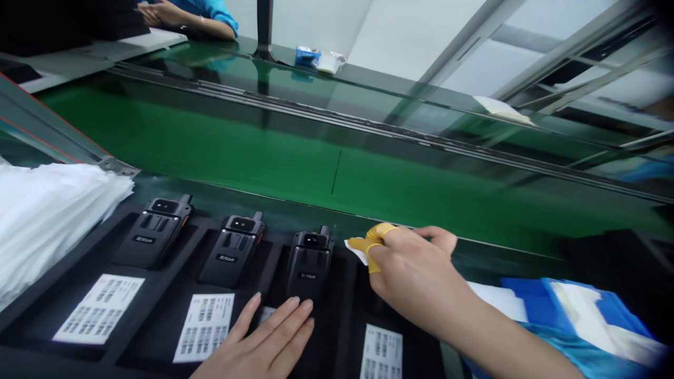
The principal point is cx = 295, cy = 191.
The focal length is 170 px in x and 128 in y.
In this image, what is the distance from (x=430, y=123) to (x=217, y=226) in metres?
2.418

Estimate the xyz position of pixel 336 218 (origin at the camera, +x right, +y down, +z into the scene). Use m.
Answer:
(0.080, 0.070, 0.335)

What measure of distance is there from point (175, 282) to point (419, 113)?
267.1 cm

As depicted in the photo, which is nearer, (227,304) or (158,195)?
(227,304)

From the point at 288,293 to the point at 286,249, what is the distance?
0.070 m

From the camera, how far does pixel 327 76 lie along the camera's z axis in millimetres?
799

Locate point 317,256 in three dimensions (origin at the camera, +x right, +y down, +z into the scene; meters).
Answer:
(0.030, 0.117, 0.235)

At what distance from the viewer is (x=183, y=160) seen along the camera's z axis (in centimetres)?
36.3

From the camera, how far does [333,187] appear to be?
39.7 cm

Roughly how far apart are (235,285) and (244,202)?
0.171m

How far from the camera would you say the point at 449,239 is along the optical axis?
16.7cm

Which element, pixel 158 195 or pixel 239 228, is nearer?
pixel 239 228

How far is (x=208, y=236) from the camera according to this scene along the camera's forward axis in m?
0.254

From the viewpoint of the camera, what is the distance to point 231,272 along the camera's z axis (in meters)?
0.225

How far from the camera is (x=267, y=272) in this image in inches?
9.21

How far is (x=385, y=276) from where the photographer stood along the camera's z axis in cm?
15.1

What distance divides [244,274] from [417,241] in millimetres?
216

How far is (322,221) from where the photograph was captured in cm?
32.4

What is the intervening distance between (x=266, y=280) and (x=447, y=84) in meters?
2.184

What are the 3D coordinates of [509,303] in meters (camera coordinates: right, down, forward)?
(0.352, 0.243, 0.278)
